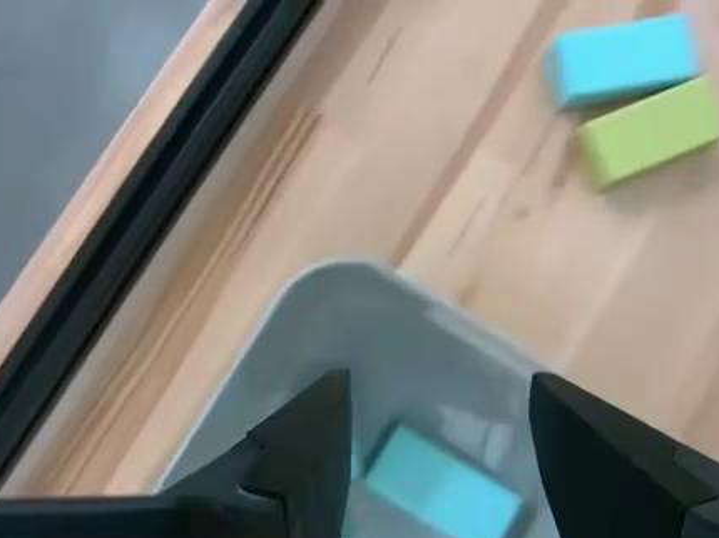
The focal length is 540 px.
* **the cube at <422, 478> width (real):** 30 millimetres
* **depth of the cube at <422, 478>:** 225 millimetres
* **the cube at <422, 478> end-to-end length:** 62 millimetres
